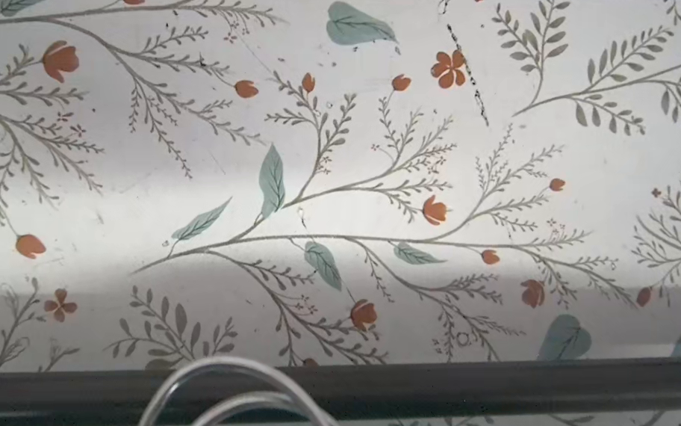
[request] How far away from the viewer does point [532, 184] sit?
A: 37.6 cm
B: 16.0 cm
C: 24.6 cm
[reply] C
[request] Which one is less deep in the scene, point [583, 189] or point [4, 53]?
A: point [583, 189]
B: point [4, 53]
[reply] B
[request] distance camera point [632, 154]
A: 25.9 cm
B: 54.0 cm
[reply] A
[request] What distance is there between point [72, 265] and point [4, 53]?
A: 8.9 cm
B: 4.1 cm
C: 1.9 cm
D: 0.9 cm
[reply] A
[request] Point [72, 265] and point [372, 235]: which is further from the camera?
A: point [372, 235]
B: point [72, 265]
[reply] A
[request] does the camera sit more than 33 cm from point [17, 418]
A: Yes
B: No
[reply] B
[request] Based on this photo, what's the distance between point [632, 154] and point [583, 189]?
A: 1.6 cm
B: 2.8 cm
[reply] B
[request] Please estimate how far point [17, 418] lies from point [532, 184].
A: 22.9 cm
B: 7.8 cm
C: 13.4 cm
D: 4.6 cm
[reply] A
